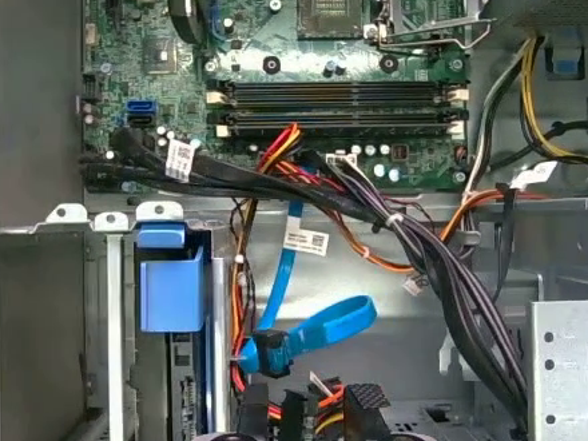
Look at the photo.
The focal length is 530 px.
Between the spot at (197, 251) and the spot at (452, 209), which is further from where the shot was taken?
The spot at (452, 209) is the more distant one.
Compute the depth of the carrier at (170, 286) in camera coordinates.
The camera is 19.6 cm from the carrier at (170, 286).
How far does the camera sit from the spot at (389, 136)?
Estimated at 33.8 cm.
How far from the camera would you say the spot at (485, 380) is?
23.3 cm from the camera.
